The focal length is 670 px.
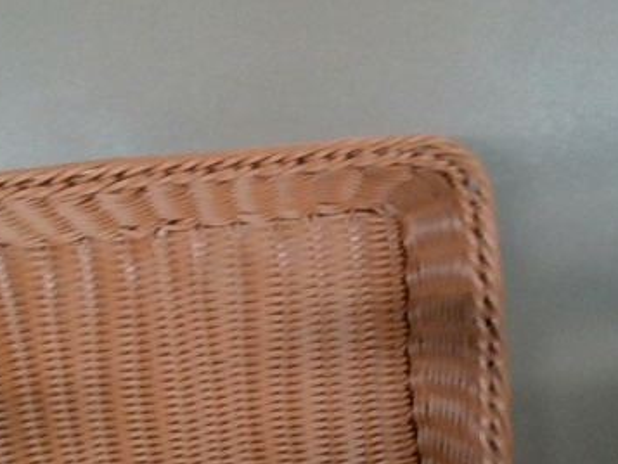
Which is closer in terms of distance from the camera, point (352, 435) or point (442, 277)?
point (442, 277)

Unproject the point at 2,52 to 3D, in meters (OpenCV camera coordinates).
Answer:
(-0.170, -0.099, 0.373)

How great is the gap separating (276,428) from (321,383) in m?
0.039

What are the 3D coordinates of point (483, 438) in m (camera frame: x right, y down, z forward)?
(0.089, 0.106, 0.338)

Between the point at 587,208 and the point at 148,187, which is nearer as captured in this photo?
the point at 148,187

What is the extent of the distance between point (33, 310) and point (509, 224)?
0.920 ft

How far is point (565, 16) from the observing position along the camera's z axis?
391mm

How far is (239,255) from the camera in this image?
1.252ft

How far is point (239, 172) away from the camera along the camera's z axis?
0.327m

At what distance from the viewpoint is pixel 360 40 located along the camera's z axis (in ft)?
1.262

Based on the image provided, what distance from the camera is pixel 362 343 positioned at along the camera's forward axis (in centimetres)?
39.1

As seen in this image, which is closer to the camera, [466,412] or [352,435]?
[466,412]

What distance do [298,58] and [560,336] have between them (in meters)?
0.225

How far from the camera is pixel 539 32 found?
39.1 cm

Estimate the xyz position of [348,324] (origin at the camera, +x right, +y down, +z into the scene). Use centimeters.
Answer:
(2.3, 5.4, 39.0)

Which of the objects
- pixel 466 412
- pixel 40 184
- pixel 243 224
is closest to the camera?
pixel 40 184

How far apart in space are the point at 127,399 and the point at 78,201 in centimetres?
12.5

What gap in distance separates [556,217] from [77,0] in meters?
0.298

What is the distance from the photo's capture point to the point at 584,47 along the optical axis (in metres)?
0.393

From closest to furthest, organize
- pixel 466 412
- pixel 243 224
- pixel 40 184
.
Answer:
pixel 40 184
pixel 466 412
pixel 243 224

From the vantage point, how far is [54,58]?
1.229ft

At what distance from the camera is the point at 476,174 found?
0.328 metres

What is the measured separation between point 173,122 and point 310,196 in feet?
0.295
